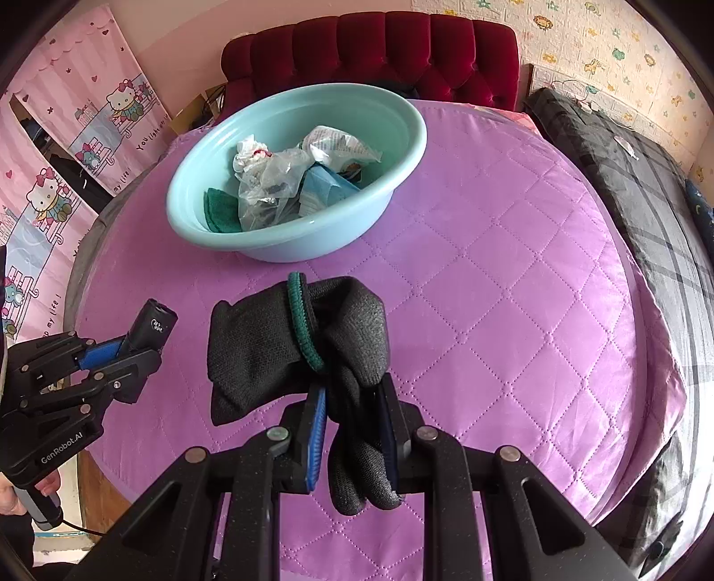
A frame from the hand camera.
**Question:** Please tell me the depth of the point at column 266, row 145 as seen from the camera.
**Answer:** 0.299 meters

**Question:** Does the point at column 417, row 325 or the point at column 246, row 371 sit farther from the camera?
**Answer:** the point at column 417, row 325

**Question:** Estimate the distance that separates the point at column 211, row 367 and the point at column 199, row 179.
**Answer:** 0.267 meters

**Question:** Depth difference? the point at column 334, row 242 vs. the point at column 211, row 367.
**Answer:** 0.142 meters

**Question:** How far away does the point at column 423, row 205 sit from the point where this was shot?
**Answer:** 0.277 meters

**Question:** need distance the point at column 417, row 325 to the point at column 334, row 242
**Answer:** 0.103 meters

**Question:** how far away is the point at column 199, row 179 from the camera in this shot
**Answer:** 0.260 meters

